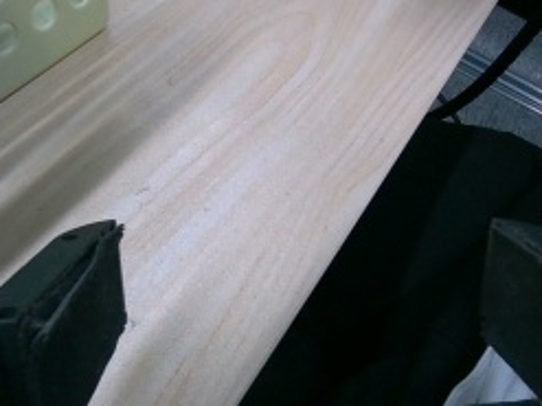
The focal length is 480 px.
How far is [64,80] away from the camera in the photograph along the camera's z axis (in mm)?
160

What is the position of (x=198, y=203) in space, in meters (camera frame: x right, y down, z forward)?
(-0.022, 0.000, 0.145)

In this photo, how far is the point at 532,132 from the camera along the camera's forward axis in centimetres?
129.8

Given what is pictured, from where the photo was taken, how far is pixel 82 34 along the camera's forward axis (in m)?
0.164

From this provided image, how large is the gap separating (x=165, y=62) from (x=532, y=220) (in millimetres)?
231

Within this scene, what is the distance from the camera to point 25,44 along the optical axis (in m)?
0.143

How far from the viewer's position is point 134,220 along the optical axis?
0.454ft

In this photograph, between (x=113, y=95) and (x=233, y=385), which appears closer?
(x=233, y=385)

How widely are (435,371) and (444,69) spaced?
0.146 metres

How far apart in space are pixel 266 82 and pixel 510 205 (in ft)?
0.634

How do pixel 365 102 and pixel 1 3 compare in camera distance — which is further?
pixel 365 102

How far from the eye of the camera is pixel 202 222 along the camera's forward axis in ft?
0.466

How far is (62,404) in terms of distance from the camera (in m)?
0.067

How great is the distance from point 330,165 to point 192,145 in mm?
47

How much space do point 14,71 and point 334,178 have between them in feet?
0.349

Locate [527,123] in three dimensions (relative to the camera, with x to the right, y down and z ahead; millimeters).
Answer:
(705, -217, 1314)

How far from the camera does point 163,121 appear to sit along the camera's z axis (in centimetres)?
15.8

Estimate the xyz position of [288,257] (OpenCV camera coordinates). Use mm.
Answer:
(5, 16, 141)

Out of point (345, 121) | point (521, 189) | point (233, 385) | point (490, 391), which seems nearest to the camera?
point (233, 385)

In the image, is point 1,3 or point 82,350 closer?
point 82,350

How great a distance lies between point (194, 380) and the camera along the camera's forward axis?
0.119 meters

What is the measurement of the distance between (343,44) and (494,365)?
16.1cm

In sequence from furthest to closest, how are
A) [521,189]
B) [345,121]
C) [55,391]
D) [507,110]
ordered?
[507,110] > [521,189] > [345,121] > [55,391]
